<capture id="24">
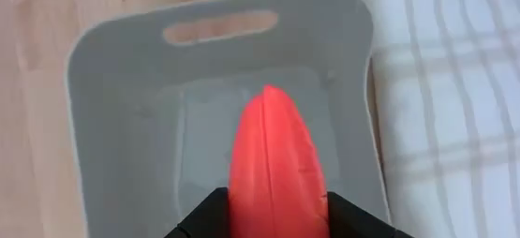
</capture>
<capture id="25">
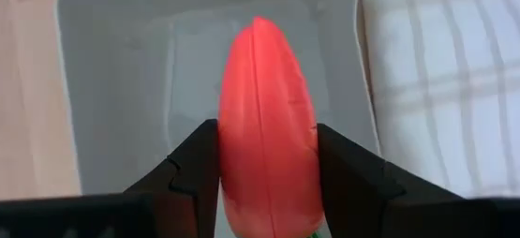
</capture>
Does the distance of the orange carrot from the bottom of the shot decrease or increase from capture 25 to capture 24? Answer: decrease
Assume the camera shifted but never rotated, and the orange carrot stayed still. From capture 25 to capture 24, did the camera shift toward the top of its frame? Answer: yes
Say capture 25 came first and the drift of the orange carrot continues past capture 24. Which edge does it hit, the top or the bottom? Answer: the bottom
